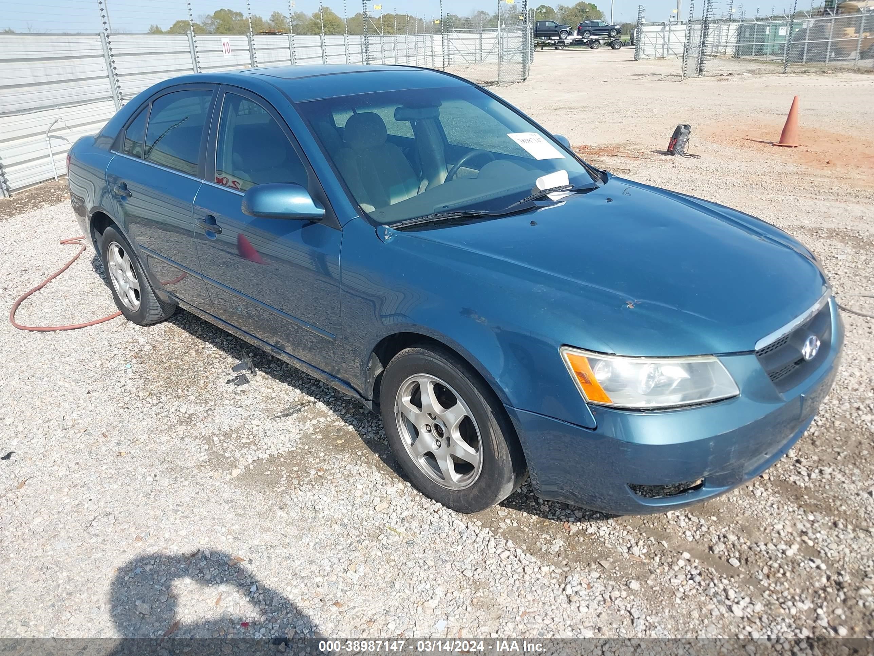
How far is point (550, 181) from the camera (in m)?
3.47
